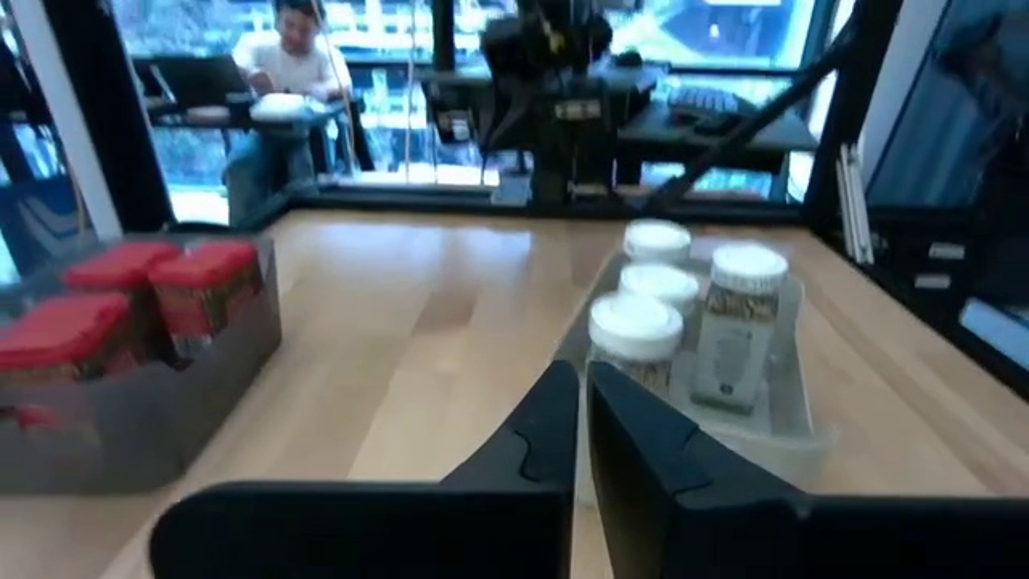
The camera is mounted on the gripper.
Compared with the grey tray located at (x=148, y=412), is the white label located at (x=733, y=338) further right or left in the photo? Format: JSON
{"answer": "right"}
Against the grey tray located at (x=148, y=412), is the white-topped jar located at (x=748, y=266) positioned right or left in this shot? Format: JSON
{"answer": "right"}
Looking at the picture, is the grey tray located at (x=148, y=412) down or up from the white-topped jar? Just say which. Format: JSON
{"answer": "down"}
